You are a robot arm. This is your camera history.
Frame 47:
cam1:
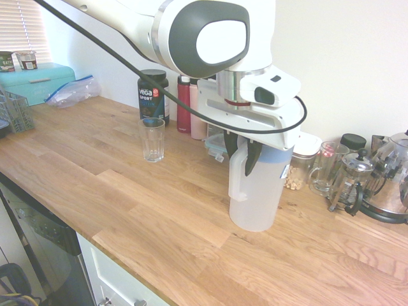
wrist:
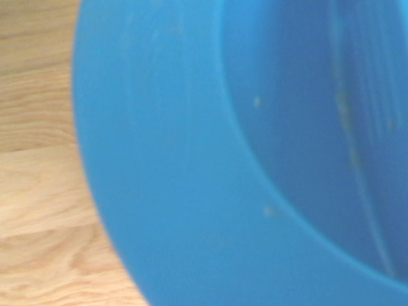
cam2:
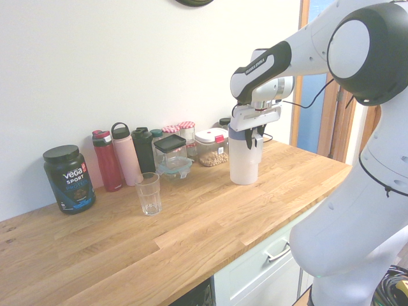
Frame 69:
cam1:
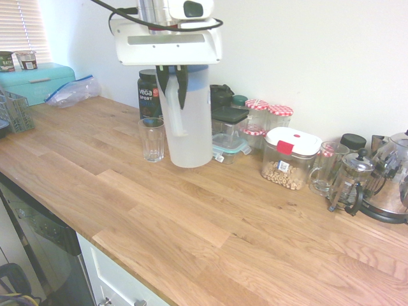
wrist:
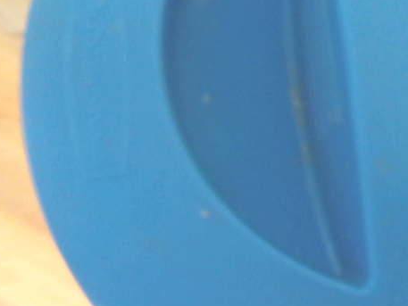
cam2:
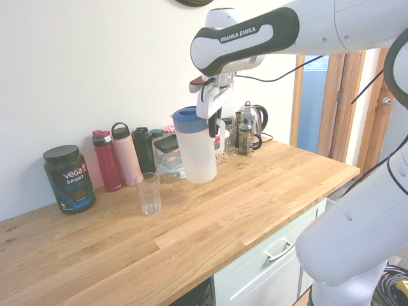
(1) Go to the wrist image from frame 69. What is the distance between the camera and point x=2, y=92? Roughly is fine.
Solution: approximately 42 cm
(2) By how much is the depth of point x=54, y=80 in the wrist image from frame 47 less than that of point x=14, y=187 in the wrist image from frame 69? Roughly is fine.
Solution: 6 cm
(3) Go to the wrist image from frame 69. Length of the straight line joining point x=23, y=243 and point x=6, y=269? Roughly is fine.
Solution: approximately 2 cm
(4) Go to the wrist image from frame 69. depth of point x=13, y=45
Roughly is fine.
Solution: approximately 42 cm
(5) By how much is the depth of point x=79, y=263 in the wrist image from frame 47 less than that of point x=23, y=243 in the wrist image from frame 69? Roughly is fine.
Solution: 8 cm
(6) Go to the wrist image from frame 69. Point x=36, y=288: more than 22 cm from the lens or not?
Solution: yes
